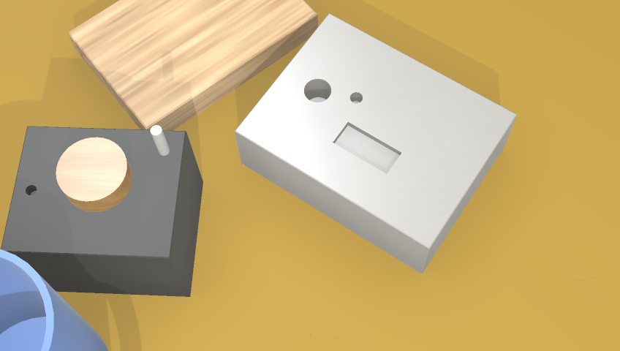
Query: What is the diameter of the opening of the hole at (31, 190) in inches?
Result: 0.2 in
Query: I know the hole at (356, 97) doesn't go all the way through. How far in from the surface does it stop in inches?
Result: 0.4 in
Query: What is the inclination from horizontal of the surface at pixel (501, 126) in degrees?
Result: 0°
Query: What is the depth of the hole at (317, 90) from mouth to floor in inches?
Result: 0.7 in
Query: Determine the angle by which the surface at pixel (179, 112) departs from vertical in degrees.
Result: 0°
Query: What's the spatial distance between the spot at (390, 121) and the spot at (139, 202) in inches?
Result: 5.2 in
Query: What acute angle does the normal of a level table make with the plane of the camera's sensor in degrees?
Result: 65°
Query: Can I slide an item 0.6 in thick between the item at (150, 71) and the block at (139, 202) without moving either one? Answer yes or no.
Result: Yes
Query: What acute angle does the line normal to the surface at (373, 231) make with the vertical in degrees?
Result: 90°
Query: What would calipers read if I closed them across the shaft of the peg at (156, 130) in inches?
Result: 0.2 in
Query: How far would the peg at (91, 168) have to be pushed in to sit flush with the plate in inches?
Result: 0.5 in
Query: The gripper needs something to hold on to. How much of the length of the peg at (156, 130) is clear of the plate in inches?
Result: 0.8 in
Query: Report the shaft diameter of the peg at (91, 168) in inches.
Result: 1.3 in
